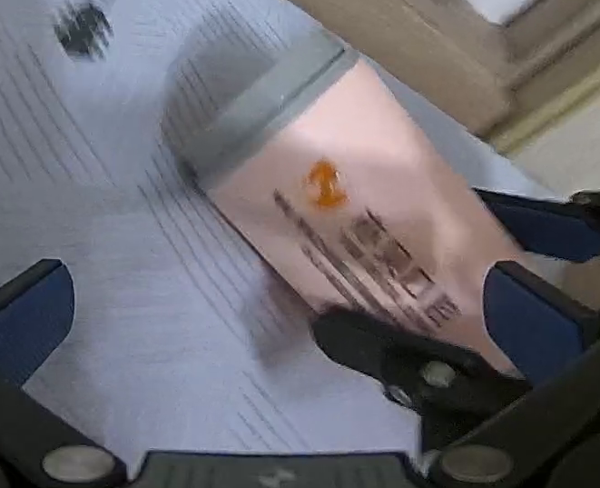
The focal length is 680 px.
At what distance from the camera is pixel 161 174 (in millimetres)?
195

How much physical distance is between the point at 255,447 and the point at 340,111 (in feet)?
0.304

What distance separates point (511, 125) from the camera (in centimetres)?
62.9

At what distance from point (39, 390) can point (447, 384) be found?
9.2cm

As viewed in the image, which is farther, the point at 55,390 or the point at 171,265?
the point at 171,265

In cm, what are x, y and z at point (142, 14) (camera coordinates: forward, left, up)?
(21.6, 5.4, 7.7)

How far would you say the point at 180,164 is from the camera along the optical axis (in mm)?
202

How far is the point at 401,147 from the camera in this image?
0.174 m

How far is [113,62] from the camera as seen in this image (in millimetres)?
200

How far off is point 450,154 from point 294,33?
0.094 metres

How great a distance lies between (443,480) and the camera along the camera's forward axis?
0.064m

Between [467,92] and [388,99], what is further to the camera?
[467,92]

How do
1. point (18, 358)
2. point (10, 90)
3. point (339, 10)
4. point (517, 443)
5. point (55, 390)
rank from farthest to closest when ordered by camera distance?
point (339, 10)
point (10, 90)
point (55, 390)
point (18, 358)
point (517, 443)

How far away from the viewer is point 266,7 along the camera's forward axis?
26.4cm

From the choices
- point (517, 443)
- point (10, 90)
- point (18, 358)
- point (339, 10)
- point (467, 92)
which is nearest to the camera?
point (517, 443)

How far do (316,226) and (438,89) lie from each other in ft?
1.571

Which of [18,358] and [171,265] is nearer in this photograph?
[18,358]

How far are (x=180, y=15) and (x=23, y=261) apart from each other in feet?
0.377

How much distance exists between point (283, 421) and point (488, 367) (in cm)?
6.7

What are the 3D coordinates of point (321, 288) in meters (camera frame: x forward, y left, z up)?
(0.186, -0.006, -0.012)

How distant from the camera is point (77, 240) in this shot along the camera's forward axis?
0.169 meters

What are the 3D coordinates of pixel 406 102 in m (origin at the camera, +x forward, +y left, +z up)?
(0.302, -0.049, 0.064)

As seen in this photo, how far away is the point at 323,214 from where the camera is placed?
17.4cm
